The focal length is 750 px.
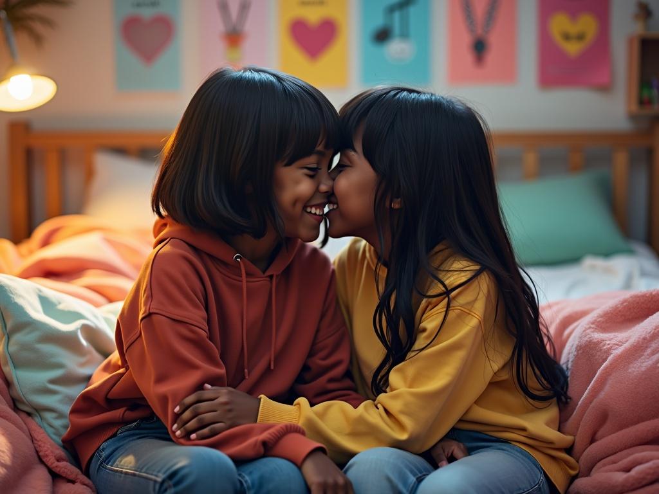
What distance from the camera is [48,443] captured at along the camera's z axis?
1132mm

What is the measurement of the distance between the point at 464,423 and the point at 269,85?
1.99 ft

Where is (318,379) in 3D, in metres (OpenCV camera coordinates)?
(-0.02, 0.22, 1.23)

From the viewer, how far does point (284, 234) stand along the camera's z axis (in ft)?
4.00

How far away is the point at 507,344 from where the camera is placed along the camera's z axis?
3.89 feet

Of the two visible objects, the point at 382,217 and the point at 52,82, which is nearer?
the point at 382,217

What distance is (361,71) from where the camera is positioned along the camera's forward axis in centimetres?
256

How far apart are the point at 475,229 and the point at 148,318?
20.8 inches

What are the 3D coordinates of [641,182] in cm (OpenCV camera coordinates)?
(109, -22, 263)

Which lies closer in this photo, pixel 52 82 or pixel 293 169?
pixel 293 169

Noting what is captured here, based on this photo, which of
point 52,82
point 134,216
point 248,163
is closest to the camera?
point 248,163

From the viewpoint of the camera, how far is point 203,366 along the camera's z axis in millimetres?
1053

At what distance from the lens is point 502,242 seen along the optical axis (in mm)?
1220

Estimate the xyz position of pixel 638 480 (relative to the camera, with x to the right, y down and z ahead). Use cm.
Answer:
(41, 31, 101)

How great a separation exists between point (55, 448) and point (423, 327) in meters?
0.58

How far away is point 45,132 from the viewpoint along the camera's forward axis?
8.38 ft

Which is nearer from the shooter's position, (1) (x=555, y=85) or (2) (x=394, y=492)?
(2) (x=394, y=492)

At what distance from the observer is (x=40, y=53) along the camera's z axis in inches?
101

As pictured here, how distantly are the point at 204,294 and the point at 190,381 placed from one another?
0.16 metres

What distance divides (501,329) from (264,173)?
0.45 metres

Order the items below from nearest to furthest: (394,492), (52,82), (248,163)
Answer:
(394,492) < (248,163) < (52,82)

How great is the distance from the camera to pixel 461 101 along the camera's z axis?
1.28 m

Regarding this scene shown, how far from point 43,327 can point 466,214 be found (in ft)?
2.32
